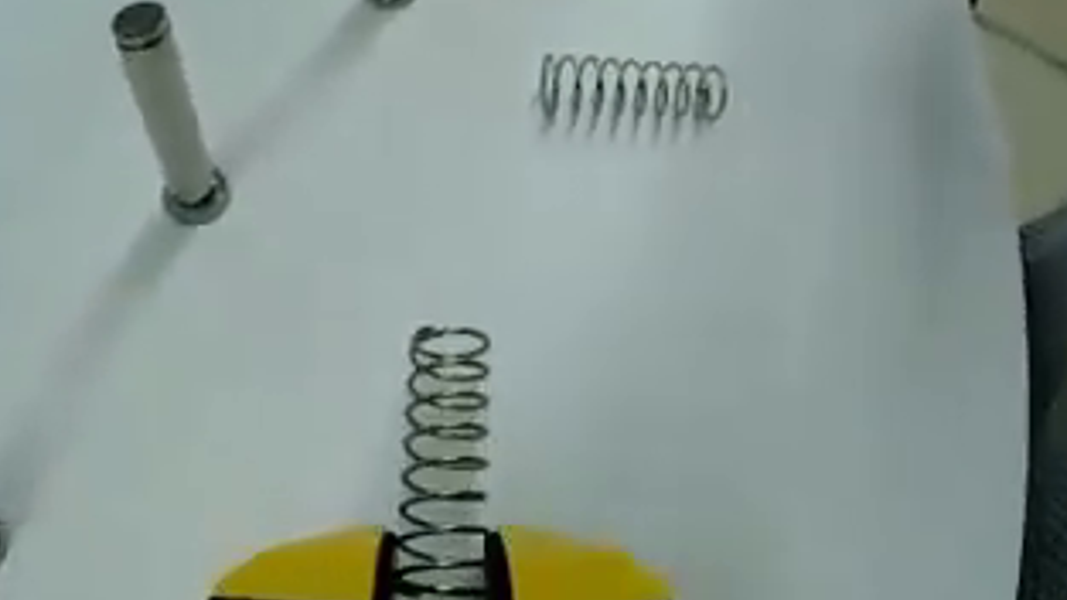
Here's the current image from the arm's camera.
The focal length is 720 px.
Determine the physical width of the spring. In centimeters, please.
2cm.
